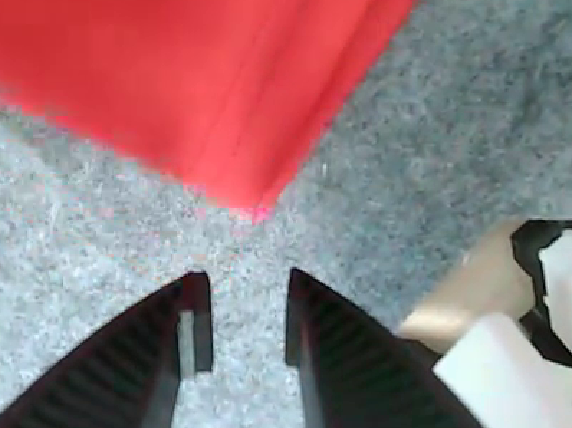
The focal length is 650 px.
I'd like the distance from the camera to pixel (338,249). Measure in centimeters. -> about 16.2 centimeters
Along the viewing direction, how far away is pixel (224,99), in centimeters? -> about 13.3 centimeters
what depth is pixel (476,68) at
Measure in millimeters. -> about 145 millimeters
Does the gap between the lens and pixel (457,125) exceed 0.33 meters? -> no
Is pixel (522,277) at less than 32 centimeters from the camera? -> yes
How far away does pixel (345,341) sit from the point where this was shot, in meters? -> about 0.112 meters
